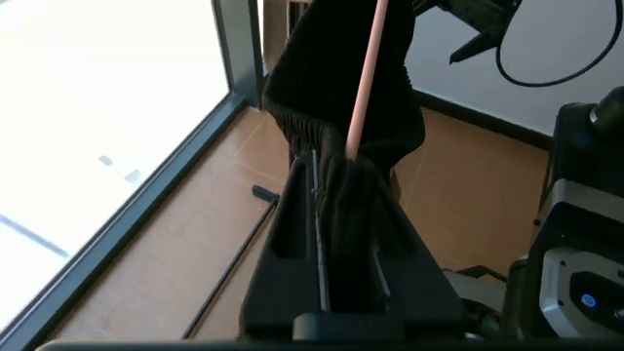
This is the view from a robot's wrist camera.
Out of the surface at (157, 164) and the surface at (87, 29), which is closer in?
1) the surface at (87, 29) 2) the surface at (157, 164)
1) the surface at (87, 29)
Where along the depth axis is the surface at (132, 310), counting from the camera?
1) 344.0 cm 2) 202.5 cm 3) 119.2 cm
3) 119.2 cm
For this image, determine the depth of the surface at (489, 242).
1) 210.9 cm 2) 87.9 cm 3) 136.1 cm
3) 136.1 cm
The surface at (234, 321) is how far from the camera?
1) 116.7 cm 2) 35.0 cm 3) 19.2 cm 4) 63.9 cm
1) 116.7 cm
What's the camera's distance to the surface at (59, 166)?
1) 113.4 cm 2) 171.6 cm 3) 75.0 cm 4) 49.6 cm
1) 113.4 cm
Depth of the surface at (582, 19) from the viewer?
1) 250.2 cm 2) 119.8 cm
2) 119.8 cm
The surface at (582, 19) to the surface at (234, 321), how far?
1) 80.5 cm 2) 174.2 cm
2) 174.2 cm
